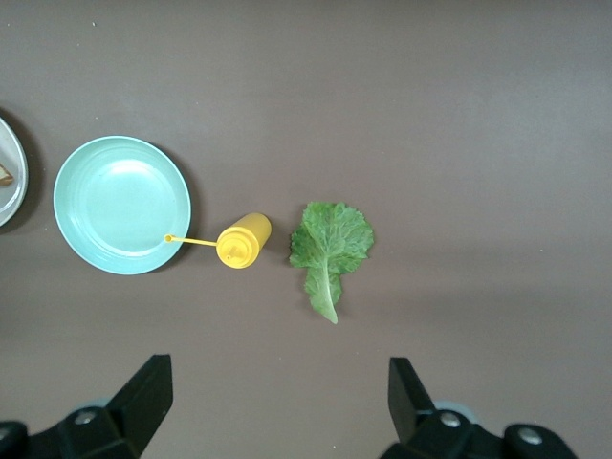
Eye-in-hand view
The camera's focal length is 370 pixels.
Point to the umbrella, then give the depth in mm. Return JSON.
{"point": null, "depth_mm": null}
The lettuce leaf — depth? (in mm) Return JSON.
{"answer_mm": 529}
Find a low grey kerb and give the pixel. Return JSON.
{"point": null}
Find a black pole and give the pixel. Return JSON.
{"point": null}
